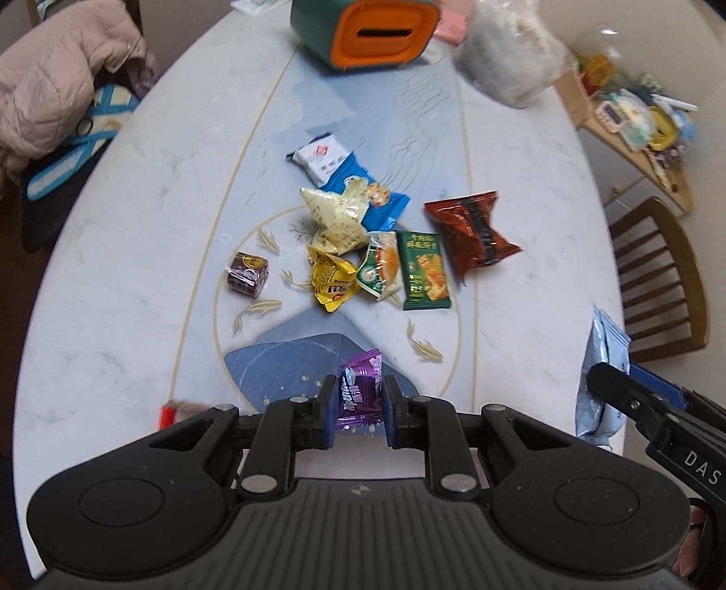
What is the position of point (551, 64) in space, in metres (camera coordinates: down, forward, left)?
(-0.432, 0.427, -0.347)

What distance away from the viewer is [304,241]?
0.337 m

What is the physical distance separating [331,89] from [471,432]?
482 millimetres

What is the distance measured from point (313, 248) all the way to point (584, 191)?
1.723 feet

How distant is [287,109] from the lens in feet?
1.275

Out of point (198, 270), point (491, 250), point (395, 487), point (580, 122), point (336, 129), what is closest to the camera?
point (395, 487)

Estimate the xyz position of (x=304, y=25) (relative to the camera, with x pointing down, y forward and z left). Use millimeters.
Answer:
(-410, 373, 81)

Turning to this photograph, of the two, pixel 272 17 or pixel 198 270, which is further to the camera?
pixel 272 17

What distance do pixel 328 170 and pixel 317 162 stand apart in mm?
15

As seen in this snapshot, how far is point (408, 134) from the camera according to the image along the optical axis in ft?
1.397

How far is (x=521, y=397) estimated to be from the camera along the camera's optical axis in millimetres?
344

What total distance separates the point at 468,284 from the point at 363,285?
134 millimetres

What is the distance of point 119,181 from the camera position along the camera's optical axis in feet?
0.991

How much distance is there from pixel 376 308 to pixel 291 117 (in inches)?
10.62

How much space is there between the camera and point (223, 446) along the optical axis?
7.9 cm

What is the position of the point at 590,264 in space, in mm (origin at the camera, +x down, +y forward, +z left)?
(-60, 446, -365)

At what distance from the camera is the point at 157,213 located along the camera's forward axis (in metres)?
0.305

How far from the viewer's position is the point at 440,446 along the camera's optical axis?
0.244 ft

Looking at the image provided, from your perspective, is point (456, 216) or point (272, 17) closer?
point (456, 216)

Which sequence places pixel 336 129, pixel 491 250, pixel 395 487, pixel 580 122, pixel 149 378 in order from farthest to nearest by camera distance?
pixel 580 122, pixel 336 129, pixel 491 250, pixel 149 378, pixel 395 487

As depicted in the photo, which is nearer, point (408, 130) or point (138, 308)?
point (138, 308)

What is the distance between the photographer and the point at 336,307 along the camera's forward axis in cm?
31.7

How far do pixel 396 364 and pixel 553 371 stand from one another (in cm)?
21.1
